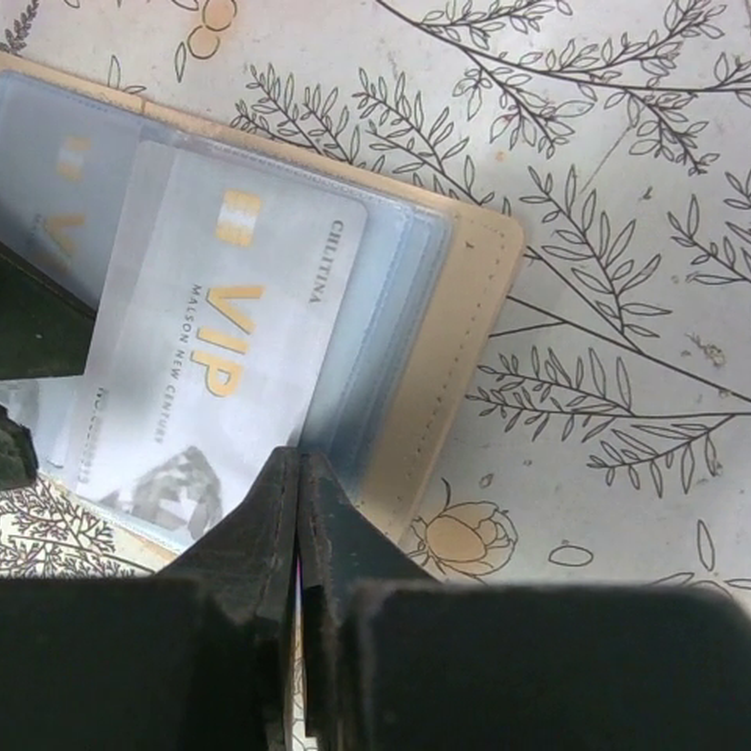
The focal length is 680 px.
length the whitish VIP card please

9 cm

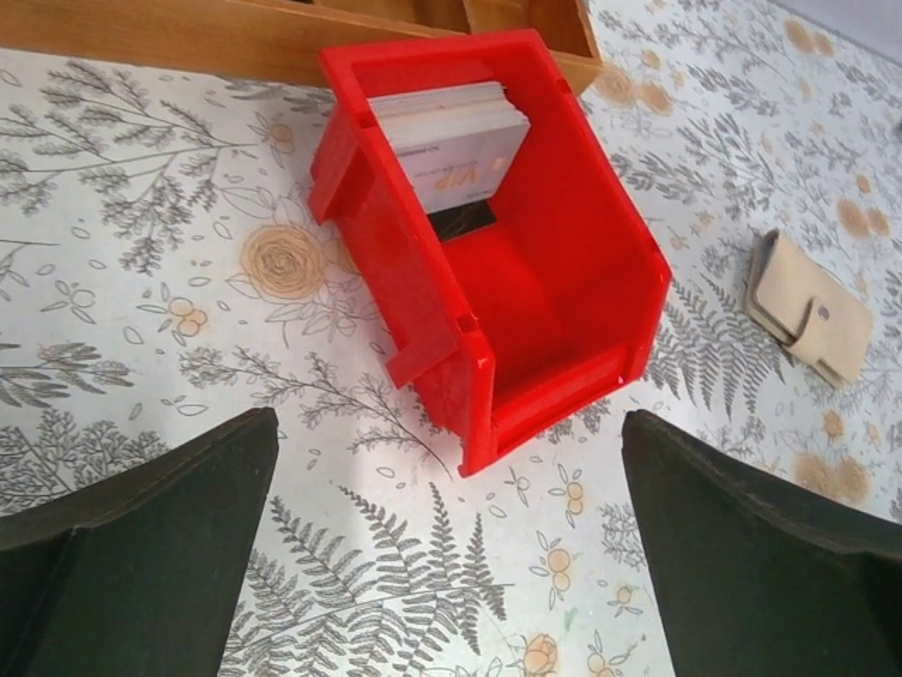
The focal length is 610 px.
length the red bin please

19 cm

